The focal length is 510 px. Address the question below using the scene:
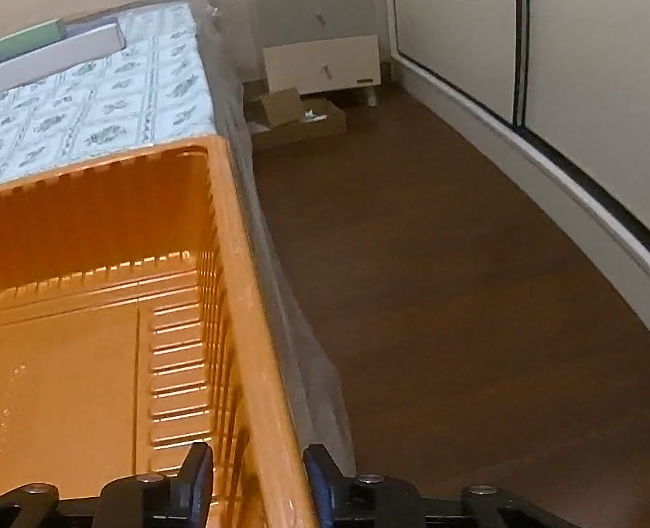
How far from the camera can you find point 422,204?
130.4cm

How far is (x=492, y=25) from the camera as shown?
4.176 ft

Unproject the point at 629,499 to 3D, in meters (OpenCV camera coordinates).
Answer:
(0.498, 0.345, 0.647)

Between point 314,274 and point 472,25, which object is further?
point 472,25

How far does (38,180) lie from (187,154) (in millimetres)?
91

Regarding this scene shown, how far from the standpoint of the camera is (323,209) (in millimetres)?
1326

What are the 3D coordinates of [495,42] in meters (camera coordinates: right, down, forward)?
(0.488, -0.626, 1.294)

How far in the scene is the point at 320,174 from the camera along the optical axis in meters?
1.471

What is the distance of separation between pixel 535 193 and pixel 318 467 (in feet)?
4.265

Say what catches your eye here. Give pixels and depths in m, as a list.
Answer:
- dark wood floor (496, 305): 1.002 m
- nightstand (318, 30): 1.608 m

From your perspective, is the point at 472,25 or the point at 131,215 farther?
the point at 472,25

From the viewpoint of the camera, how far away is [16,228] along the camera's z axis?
273mm

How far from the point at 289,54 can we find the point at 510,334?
1176 millimetres

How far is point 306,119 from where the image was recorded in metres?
1.628

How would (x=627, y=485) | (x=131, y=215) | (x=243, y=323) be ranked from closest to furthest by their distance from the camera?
(x=243, y=323) < (x=131, y=215) < (x=627, y=485)

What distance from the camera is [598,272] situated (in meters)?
1.056

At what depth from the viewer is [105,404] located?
0.213m

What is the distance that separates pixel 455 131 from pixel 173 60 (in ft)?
3.795
